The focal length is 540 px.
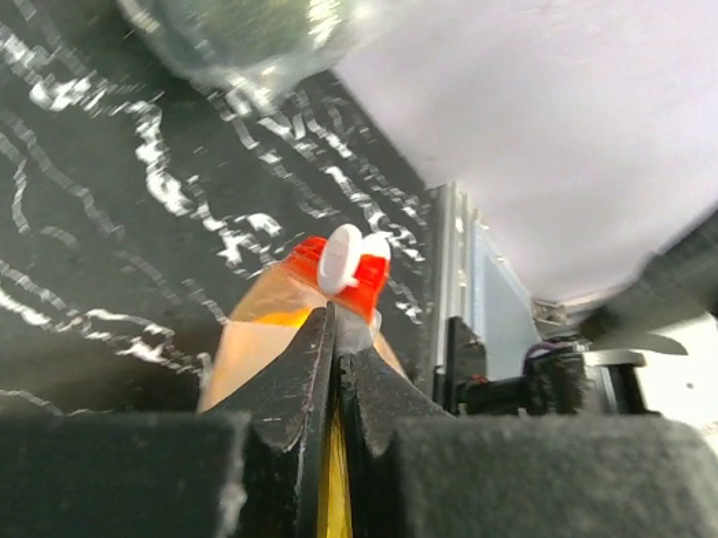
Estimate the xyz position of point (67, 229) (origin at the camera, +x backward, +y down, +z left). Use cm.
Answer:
(-23.8, -1.8, 13.2)

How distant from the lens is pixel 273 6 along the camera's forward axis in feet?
0.945

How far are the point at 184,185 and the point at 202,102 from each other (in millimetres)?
68

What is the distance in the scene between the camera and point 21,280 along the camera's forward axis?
214mm

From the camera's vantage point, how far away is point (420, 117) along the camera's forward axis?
0.571 m

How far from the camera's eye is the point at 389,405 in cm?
8.4

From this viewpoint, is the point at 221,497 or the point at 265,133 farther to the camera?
the point at 265,133

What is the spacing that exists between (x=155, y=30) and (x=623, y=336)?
0.973ft

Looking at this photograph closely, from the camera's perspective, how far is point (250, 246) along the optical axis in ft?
1.095

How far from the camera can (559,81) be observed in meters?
0.530

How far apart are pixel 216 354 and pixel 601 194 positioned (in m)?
0.523

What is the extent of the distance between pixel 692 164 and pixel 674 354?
284mm

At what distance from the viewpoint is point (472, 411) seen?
468 millimetres

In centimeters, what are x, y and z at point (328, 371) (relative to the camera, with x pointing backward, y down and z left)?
(-10.5, 2.0, 0.6)

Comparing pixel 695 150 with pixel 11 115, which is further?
pixel 695 150

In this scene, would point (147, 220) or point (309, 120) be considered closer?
point (147, 220)

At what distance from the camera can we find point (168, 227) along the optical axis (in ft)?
0.938

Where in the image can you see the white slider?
(346, 254)
